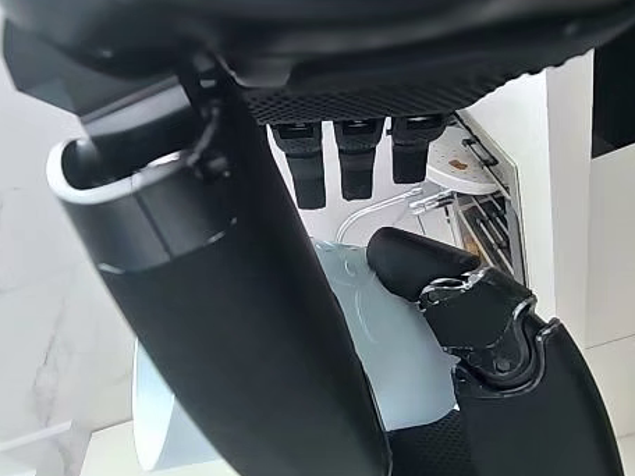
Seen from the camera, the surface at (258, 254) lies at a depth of 0.065m.
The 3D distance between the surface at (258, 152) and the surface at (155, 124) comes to 0.016m.
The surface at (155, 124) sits 0.057m from the camera.
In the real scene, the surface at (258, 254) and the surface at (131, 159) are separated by 0.023m, point to point.
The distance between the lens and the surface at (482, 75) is 0.064m.
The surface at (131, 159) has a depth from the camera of 0.059m.
